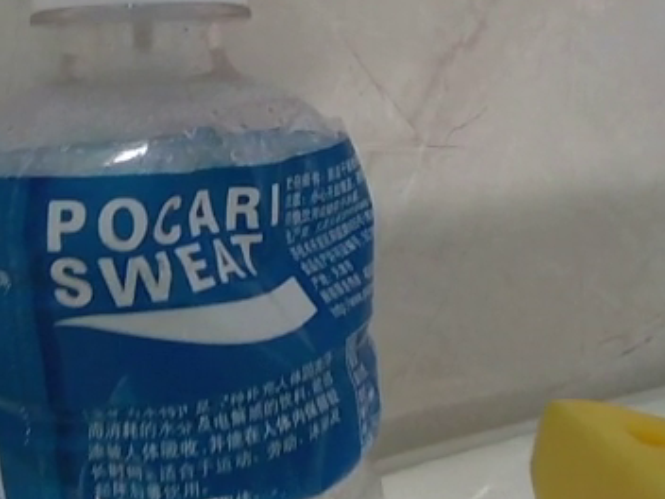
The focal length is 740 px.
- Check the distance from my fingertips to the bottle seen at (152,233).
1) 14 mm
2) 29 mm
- 2) 29 mm
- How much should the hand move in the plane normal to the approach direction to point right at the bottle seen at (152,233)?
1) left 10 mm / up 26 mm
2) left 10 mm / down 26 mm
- 1) left 10 mm / up 26 mm
